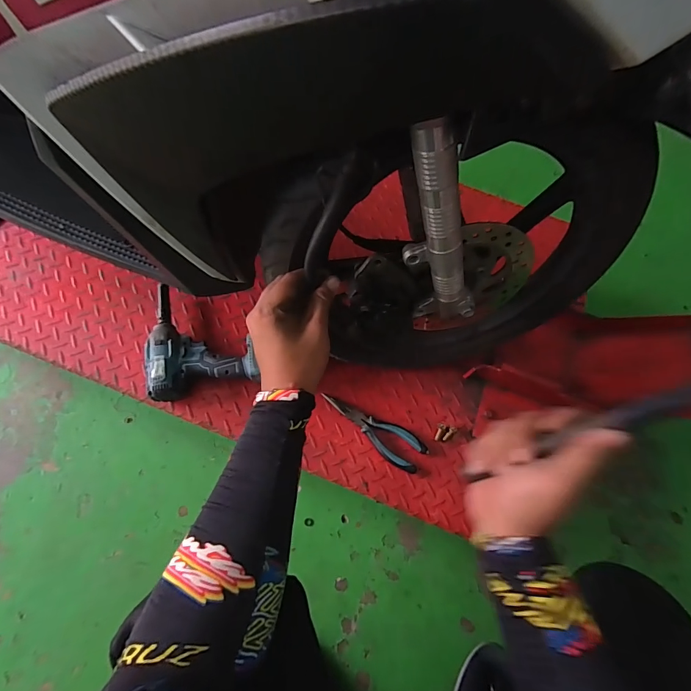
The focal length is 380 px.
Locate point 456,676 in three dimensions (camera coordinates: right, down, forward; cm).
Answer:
(19.1, 57.0, 65.9)

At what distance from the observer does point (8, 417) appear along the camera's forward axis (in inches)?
30.15

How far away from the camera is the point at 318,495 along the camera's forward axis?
74.3 cm

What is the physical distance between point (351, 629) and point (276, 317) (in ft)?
2.04

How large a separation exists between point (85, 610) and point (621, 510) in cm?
104.4

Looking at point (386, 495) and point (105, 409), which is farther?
point (105, 409)

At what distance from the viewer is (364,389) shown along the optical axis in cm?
67.4

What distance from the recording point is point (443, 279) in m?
0.42

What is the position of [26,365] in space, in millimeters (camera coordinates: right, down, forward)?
(-667, 43, 800)

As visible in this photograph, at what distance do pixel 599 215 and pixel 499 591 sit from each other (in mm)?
428

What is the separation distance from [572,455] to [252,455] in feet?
0.87

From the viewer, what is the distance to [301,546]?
2.322 feet

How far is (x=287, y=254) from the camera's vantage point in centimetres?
41.6

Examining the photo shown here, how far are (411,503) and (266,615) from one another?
1.179ft

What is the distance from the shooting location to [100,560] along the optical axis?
2.258 feet

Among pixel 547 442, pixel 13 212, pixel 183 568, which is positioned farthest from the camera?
pixel 13 212

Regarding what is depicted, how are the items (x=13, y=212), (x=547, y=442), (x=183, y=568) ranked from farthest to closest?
(x=13, y=212), (x=547, y=442), (x=183, y=568)

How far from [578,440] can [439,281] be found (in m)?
0.21

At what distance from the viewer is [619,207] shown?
0.45 metres

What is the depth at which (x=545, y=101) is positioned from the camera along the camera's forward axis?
303 millimetres

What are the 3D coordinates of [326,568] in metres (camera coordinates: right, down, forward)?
(-0.034, 0.411, 0.705)

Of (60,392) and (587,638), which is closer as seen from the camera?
(587,638)

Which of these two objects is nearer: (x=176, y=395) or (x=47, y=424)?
(x=176, y=395)
